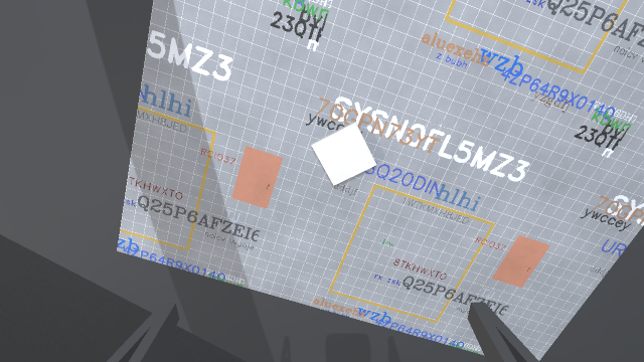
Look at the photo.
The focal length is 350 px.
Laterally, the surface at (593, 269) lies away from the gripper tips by 29 cm to the right.
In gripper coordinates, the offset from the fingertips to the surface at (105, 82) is 20 cm to the left, 5 cm up and 22 cm forward.
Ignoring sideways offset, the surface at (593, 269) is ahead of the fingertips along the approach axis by 22 cm.
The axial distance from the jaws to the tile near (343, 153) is 22 cm.
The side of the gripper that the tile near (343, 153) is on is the right.
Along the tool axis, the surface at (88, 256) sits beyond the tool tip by 22 cm.
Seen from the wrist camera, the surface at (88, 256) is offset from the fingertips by 26 cm to the left.
